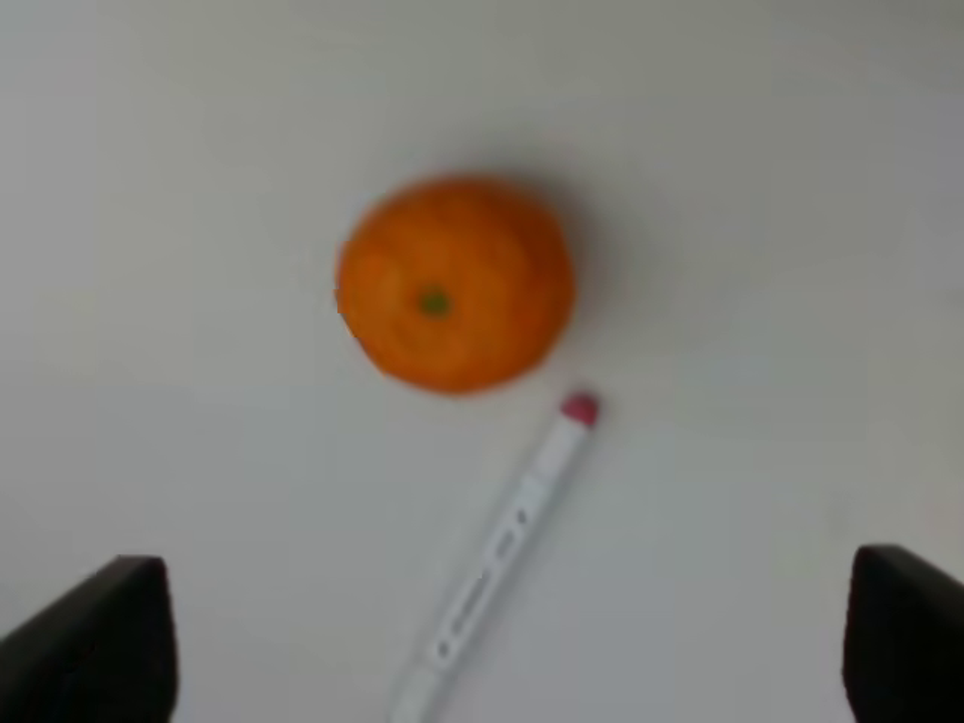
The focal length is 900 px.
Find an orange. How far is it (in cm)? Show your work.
Pixel: (457, 292)
Endpoints: (347, 324), (565, 244)
Size in pixels = √((565 − 347)² + (324 − 244)²) = 232 px
True size ≈ 7.1 cm
Distance from the camera = focal length × true size / size in pixels = 900 × 7.1 / 232 = 27.5 cm
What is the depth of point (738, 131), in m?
0.295
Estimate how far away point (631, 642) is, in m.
0.330
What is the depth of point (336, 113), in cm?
31.7
